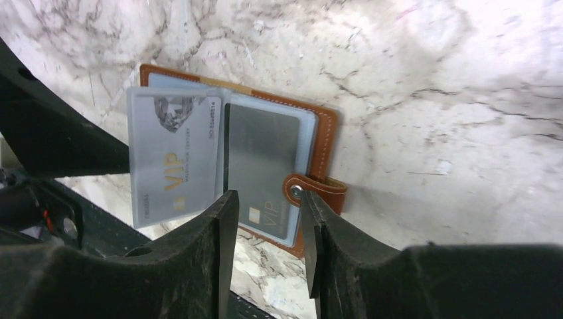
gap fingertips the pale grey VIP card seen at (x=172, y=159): 2.9 in.
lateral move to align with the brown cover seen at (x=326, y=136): 1.3 in right.
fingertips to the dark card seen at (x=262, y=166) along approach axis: 1.5 in.
